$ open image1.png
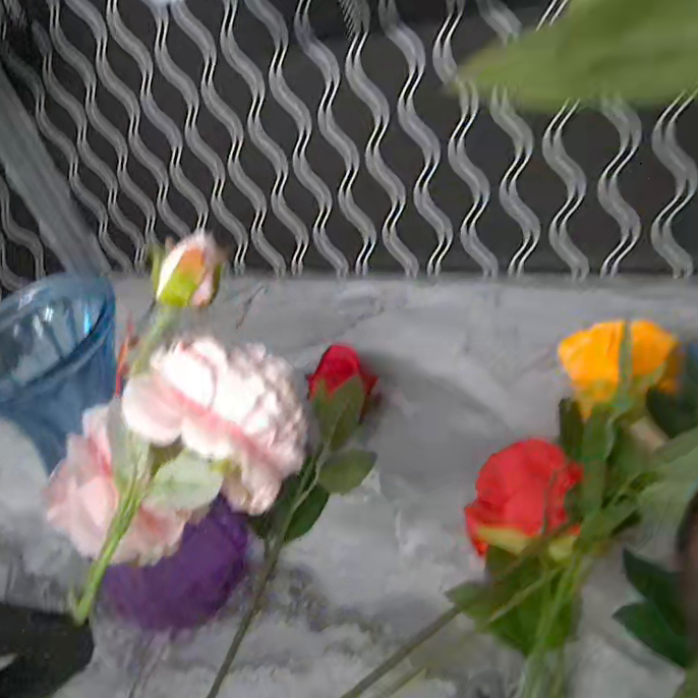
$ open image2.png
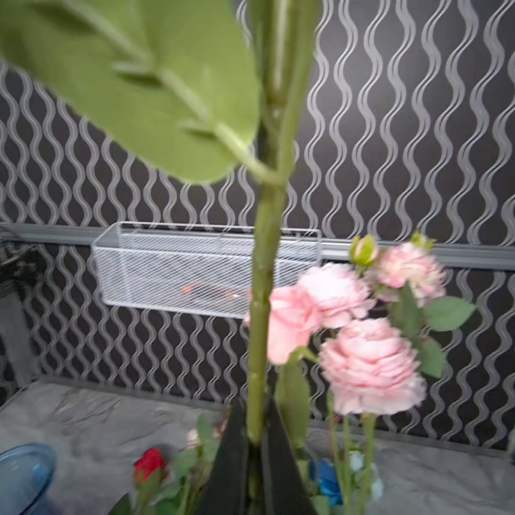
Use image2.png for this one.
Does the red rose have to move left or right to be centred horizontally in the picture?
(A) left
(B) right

(B)

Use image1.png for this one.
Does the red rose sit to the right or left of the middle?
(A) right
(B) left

(A)

